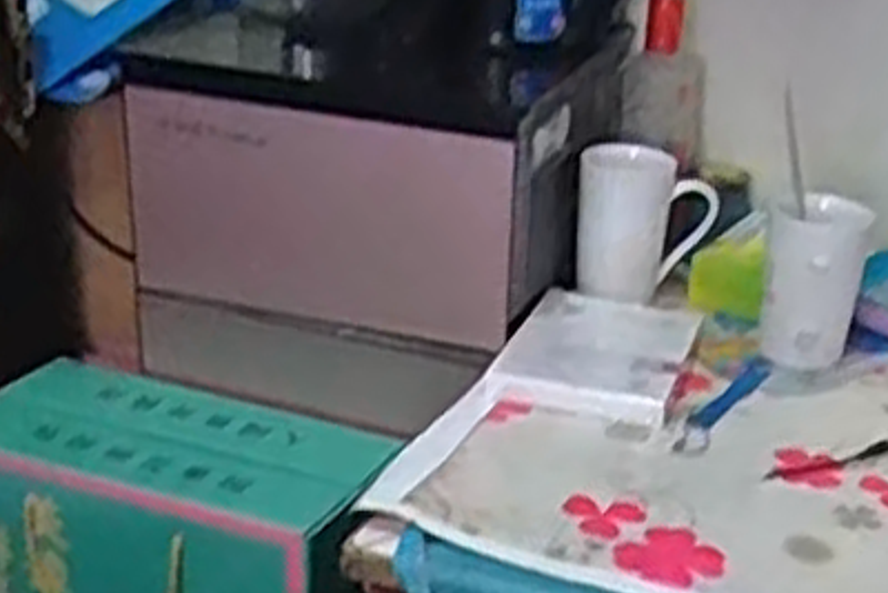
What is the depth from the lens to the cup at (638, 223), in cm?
120.5
